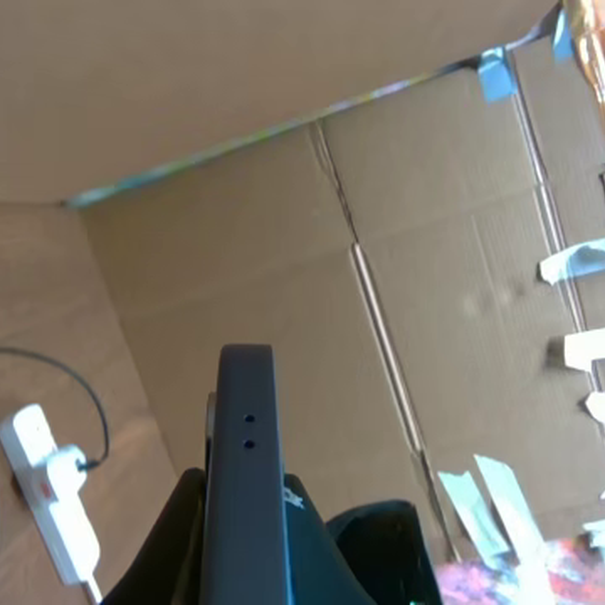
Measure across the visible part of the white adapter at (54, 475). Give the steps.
Actual size ≈ 21.2 cm
Opposite edges: (24, 407), (95, 568)
Apparent size = sqrt((95 - 24)^2 + (568 - 407)^2) = 176 px
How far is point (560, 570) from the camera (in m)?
0.942
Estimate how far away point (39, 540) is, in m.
0.609
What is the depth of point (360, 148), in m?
0.884
